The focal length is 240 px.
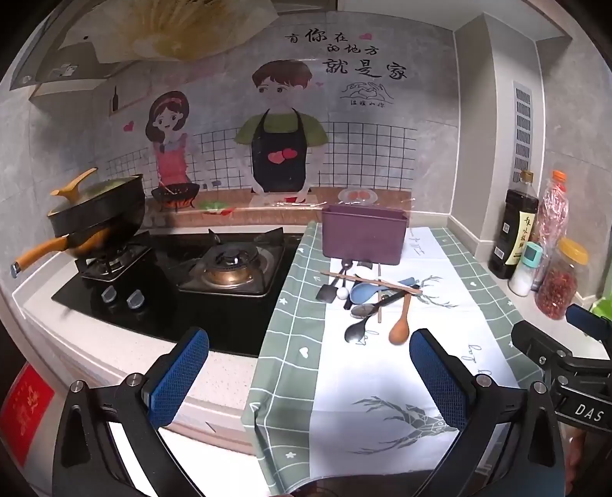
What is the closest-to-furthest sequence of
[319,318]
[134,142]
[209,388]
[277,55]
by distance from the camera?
[209,388], [319,318], [277,55], [134,142]

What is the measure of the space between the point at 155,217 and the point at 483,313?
1038 mm

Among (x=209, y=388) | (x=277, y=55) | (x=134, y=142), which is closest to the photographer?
(x=209, y=388)

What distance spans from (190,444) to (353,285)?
0.407 meters

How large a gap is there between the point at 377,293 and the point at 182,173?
2.312 feet

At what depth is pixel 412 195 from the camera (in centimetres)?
66.6

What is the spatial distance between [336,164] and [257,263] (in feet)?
1.207

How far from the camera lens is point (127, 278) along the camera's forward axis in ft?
1.541

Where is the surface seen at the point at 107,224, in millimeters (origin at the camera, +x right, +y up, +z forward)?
(-494, 66, 436)

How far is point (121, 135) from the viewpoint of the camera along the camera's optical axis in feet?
2.085

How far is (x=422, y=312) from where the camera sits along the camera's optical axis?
0.367m

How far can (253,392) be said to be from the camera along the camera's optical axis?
0.235 m

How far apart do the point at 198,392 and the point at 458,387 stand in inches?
11.74

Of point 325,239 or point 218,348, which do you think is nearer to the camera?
point 218,348

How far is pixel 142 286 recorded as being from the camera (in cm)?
44.2

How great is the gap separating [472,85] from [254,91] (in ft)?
2.041

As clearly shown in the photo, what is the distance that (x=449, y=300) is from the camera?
38.9 cm

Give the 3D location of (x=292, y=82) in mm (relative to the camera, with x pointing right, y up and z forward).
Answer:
(-38, 470, 549)

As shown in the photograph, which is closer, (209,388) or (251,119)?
(209,388)

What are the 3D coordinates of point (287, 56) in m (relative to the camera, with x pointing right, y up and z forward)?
(-0.054, 0.546, 0.510)

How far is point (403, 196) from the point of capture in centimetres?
67.1

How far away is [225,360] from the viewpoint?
292 mm
